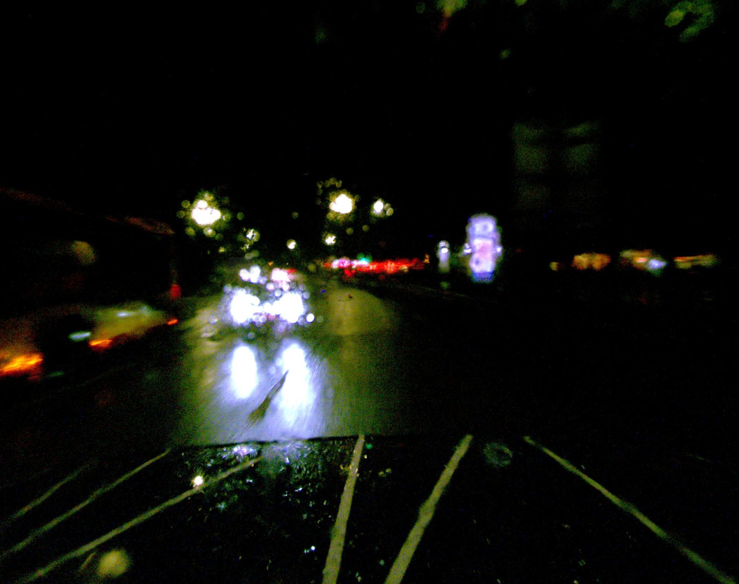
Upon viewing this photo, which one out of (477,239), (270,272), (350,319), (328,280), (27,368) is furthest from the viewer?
(328,280)

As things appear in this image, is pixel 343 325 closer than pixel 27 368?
No

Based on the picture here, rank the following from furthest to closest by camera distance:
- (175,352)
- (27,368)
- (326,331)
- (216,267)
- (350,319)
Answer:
(216,267), (350,319), (326,331), (175,352), (27,368)

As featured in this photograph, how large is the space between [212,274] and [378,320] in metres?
69.1

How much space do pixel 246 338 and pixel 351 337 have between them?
3064mm

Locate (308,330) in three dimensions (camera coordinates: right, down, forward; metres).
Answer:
(-1.94, 1.18, 9.95)

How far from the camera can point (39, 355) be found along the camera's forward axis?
15.3 ft

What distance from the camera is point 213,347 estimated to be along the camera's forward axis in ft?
26.7

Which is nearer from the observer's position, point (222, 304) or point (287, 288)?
point (287, 288)

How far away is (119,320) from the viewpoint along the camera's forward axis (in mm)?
6323

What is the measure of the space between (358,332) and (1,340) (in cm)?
691

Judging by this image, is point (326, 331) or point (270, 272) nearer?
point (270, 272)

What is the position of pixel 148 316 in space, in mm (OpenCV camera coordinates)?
(-5068, 554, 7203)

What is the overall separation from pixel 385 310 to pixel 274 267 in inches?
230

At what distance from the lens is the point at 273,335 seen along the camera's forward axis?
9.03m

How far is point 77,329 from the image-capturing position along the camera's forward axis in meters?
5.44

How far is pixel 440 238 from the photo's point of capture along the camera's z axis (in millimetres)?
41984

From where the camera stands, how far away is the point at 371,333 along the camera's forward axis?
9022 mm

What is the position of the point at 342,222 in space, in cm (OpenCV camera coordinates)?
(-426, -1053, 4782)

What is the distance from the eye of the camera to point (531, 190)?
329 inches

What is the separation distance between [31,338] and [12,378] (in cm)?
56

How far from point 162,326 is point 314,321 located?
5096 millimetres

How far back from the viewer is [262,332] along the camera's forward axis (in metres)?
8.91
